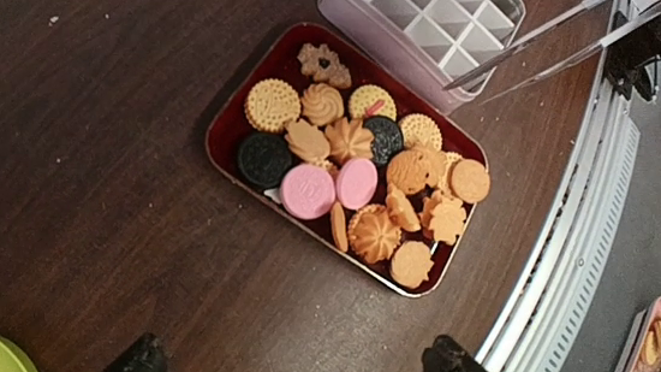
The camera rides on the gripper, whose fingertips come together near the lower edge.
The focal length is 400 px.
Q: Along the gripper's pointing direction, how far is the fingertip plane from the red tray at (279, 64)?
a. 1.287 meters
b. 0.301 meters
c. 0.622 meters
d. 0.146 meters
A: b
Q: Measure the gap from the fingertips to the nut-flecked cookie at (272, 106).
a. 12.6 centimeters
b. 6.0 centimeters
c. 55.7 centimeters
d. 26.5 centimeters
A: d
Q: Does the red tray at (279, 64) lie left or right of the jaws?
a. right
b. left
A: b
